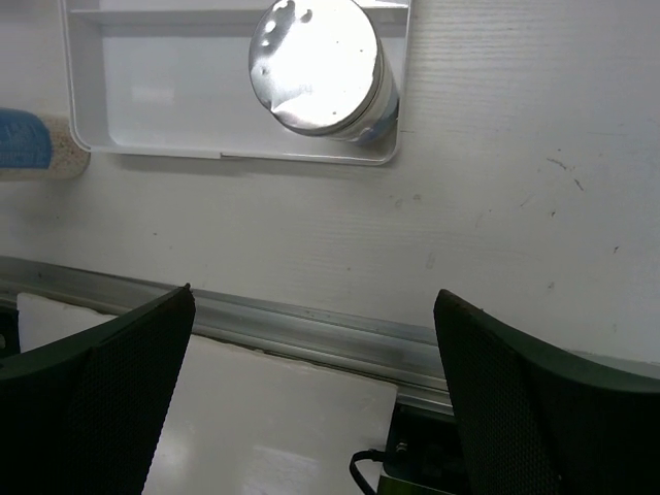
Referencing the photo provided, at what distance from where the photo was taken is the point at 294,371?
37.2cm

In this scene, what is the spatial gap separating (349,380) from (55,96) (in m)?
0.379

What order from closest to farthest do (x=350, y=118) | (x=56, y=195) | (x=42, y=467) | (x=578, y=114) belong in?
(x=42, y=467) → (x=350, y=118) → (x=578, y=114) → (x=56, y=195)

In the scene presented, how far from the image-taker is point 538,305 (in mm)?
314

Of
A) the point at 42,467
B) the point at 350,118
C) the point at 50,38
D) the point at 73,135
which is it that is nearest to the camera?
the point at 42,467

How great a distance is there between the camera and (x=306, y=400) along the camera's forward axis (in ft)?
1.226

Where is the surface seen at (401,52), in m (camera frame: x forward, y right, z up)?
(0.295, 0.053, 0.148)

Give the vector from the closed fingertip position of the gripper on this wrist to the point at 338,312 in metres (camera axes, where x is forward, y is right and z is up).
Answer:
(0.206, 0.014, -0.035)

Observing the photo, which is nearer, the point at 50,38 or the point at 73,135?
the point at 73,135

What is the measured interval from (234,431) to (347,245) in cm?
22.2

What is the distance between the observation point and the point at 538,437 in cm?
7.5

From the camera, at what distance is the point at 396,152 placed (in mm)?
314

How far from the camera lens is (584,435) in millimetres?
62

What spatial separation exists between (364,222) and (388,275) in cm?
4.9

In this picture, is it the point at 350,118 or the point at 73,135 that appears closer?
the point at 350,118

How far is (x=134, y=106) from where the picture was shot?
35.2 centimetres

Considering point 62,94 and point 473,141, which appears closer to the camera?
point 473,141

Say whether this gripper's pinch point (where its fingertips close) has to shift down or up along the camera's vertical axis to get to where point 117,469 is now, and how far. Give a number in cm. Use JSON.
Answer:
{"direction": "down", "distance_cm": 3.7}

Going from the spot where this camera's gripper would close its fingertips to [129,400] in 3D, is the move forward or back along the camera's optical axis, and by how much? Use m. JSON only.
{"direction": "back", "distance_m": 0.046}

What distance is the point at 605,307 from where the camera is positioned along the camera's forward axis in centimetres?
30.3

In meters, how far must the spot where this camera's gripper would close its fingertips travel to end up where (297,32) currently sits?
0.110

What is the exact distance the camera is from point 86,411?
0.280 ft

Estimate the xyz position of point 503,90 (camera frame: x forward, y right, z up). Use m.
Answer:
(0.288, 0.125, 0.118)

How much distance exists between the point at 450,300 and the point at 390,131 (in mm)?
201

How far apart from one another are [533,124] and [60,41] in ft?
1.343

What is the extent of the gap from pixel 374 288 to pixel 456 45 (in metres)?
0.194

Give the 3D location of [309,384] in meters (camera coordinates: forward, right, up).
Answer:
(0.370, -0.019, -0.120)
